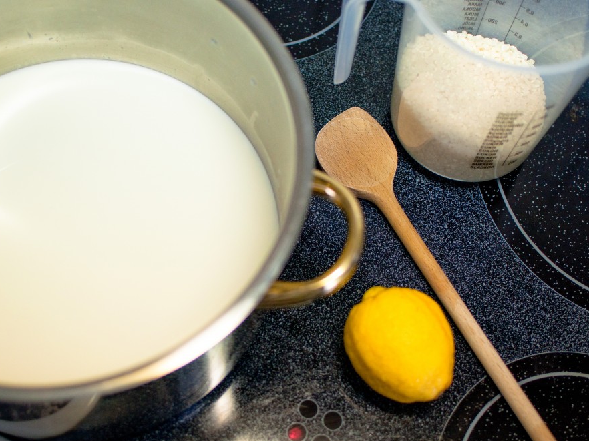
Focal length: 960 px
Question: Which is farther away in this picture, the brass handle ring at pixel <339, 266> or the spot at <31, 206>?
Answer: The spot at <31, 206>

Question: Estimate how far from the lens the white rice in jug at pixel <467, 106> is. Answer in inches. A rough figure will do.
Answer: Around 26 inches

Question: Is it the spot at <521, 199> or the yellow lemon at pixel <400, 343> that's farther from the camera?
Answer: The spot at <521, 199>

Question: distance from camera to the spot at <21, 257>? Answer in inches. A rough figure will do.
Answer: Around 26 inches

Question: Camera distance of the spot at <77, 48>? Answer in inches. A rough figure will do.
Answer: Around 29 inches

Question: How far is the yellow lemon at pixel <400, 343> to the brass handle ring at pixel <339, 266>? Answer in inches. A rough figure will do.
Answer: Around 4 inches

